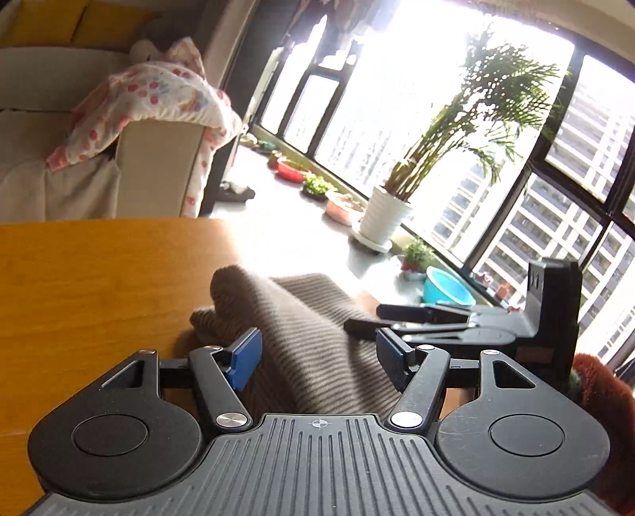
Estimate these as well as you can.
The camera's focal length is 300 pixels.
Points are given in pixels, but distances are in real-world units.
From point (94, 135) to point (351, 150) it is 252 centimetres.
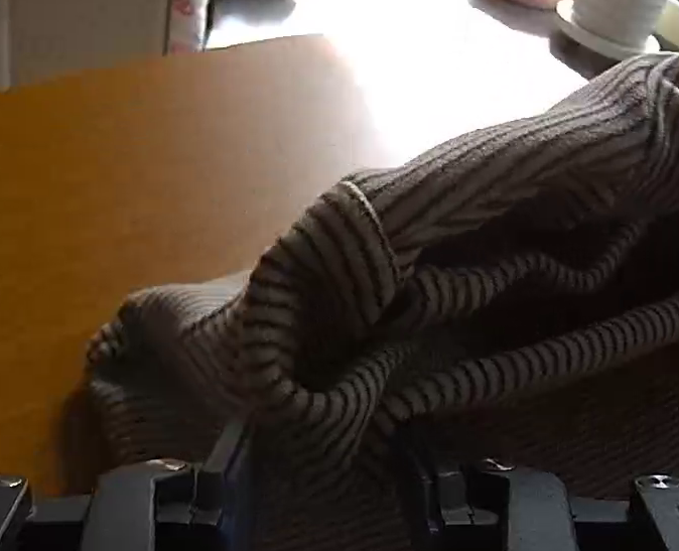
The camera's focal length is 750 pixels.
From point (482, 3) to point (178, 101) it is 198 centimetres.
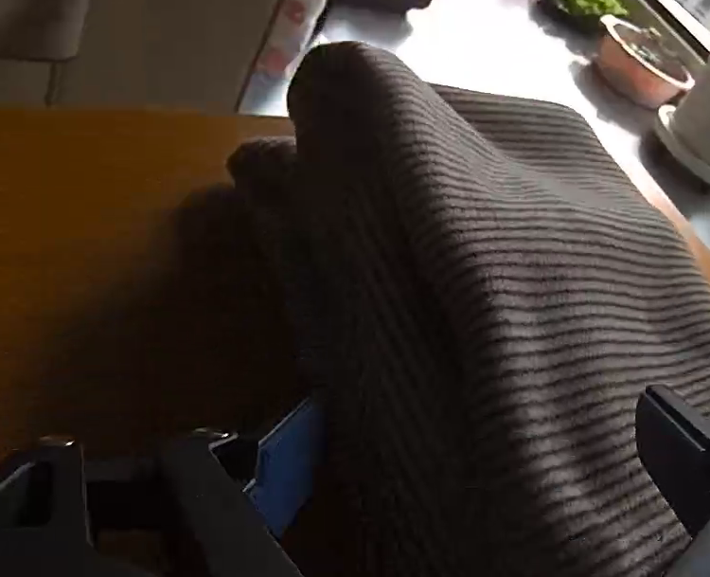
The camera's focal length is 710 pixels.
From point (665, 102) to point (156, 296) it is 211 centimetres.
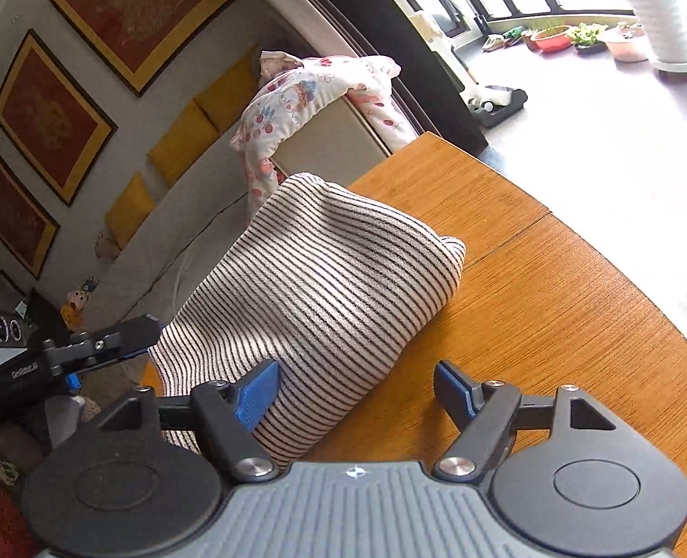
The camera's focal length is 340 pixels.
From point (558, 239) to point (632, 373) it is 9 centimetres.
